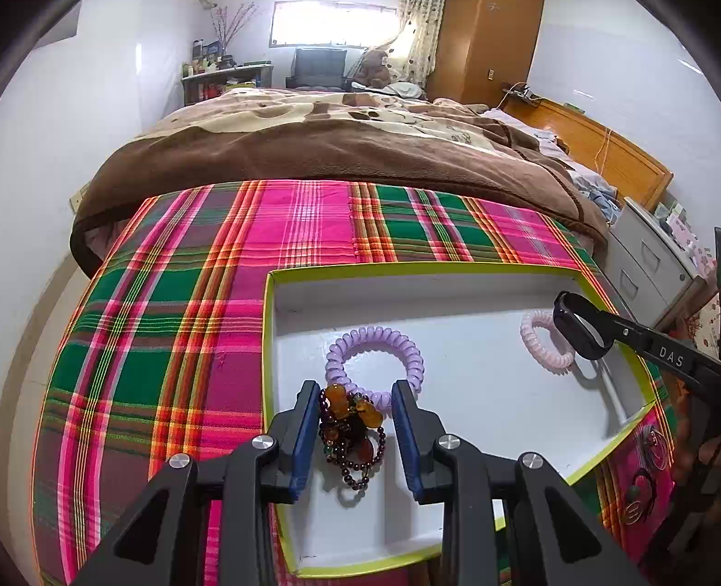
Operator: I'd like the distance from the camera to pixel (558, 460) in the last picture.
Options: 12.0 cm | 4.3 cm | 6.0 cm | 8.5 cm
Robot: 12.0 cm
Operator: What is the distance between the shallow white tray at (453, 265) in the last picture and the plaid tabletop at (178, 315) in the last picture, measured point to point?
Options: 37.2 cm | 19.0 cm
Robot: 19.0 cm
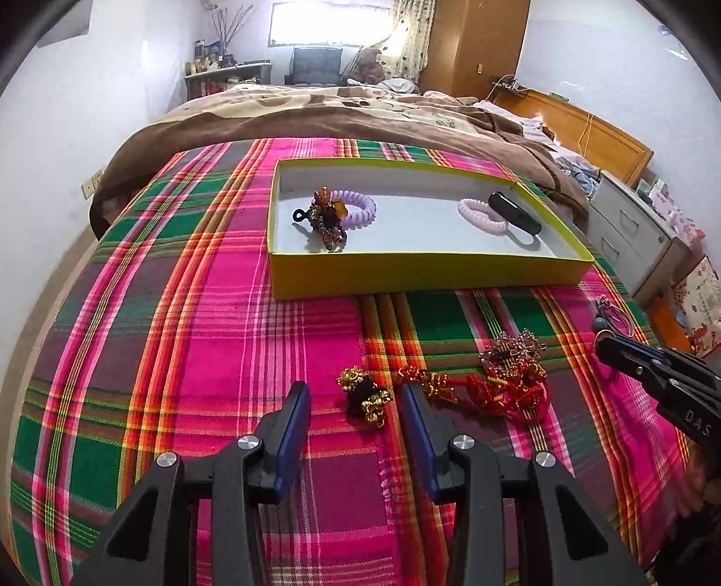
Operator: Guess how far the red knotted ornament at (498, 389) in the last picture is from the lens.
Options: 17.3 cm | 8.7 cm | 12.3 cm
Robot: 12.3 cm
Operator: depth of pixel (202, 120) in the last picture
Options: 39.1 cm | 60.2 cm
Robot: 60.2 cm
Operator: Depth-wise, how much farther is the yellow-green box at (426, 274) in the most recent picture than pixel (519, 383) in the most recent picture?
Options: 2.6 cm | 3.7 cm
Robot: 3.7 cm
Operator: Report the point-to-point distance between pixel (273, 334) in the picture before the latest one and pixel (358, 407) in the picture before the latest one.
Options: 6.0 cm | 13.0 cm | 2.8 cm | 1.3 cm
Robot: 6.0 cm
